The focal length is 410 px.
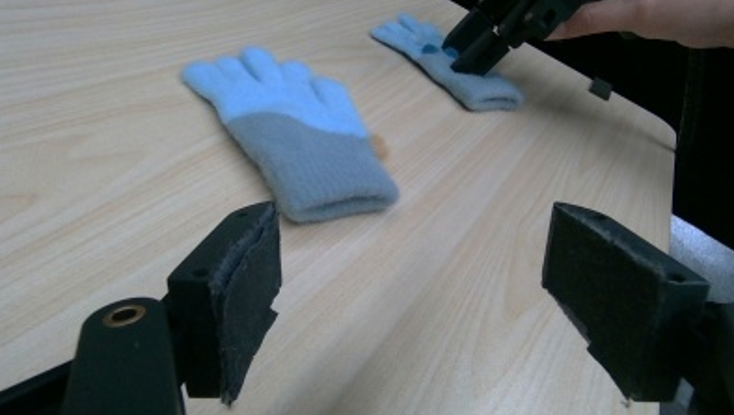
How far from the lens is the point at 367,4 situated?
381 millimetres

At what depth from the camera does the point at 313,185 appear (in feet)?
0.559

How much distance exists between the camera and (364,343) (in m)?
0.147

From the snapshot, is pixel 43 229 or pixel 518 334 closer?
pixel 43 229

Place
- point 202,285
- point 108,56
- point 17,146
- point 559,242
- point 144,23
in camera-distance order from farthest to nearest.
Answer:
point 144,23
point 108,56
point 17,146
point 559,242
point 202,285

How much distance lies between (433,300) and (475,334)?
2.2 centimetres

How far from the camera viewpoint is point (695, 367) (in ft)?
0.211

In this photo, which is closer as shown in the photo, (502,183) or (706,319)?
(706,319)

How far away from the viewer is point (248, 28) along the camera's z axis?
283 mm

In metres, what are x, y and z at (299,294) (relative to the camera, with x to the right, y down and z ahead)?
(-0.026, 0.033, 0.154)

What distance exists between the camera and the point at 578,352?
0.171 m

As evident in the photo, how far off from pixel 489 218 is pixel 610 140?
0.190 meters

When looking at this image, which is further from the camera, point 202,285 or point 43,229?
point 43,229

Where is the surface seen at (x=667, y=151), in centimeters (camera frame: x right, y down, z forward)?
(26.8, -5.0, 34.9)

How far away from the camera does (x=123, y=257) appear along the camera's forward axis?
145mm

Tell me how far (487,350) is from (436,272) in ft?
0.127

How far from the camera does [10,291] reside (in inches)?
5.00

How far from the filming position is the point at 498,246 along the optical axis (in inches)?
8.00

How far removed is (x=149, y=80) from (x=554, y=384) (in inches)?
9.39

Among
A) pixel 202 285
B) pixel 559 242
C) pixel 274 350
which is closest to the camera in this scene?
pixel 202 285

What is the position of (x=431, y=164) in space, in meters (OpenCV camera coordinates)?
(0.038, -0.025, 0.236)

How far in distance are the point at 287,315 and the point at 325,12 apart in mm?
282

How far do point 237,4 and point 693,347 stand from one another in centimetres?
33.3
